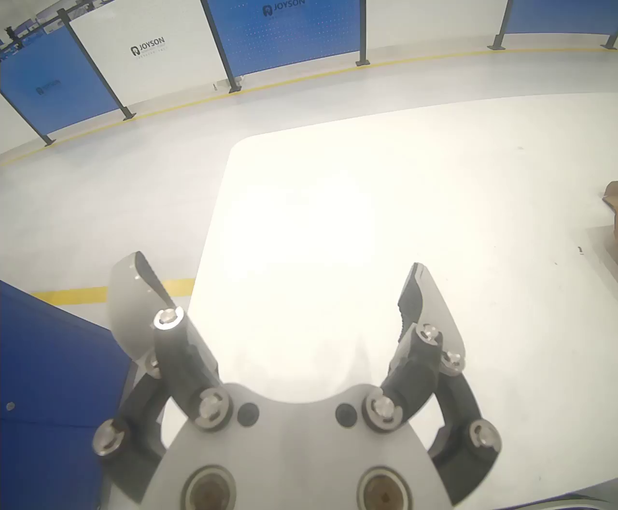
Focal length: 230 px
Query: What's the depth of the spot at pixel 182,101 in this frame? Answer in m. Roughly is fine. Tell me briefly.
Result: Estimated at 2.9 metres.
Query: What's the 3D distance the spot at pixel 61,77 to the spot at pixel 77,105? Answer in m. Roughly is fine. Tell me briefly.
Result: ~0.4 metres
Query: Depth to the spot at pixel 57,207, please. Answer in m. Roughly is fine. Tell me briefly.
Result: Roughly 2.1 metres.
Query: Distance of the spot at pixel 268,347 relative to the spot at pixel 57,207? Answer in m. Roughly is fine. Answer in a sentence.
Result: I get 3.0 metres.
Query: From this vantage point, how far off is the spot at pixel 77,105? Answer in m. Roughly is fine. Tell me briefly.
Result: Looks like 2.8 metres.
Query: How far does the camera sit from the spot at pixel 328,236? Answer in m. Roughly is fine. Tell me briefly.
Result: Close to 0.3 metres.
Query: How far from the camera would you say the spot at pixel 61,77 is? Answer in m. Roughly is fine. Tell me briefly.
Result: Maybe 2.4 metres.
